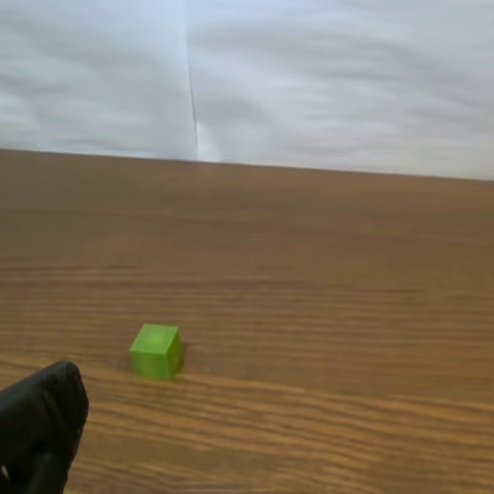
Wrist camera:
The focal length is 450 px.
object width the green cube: 3.5 cm
